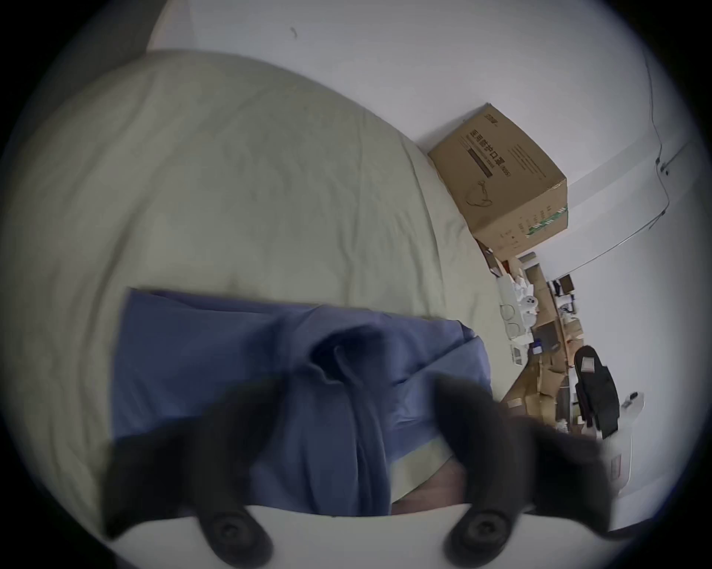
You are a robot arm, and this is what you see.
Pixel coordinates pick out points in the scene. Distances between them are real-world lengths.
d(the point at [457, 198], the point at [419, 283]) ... 75.6 centimetres
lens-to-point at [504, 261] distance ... 109.9 centimetres
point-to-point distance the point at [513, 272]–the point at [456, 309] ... 104.2 centimetres
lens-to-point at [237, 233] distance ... 18.0 centimetres
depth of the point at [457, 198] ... 86.2 centimetres
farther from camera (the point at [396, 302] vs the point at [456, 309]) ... The point at [456, 309]
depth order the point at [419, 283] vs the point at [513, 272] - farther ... The point at [513, 272]
